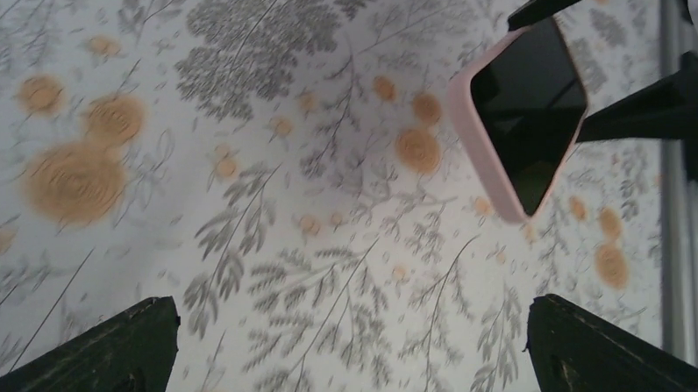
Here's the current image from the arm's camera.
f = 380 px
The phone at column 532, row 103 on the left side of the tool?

No

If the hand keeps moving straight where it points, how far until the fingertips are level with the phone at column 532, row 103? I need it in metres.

0.122 metres.

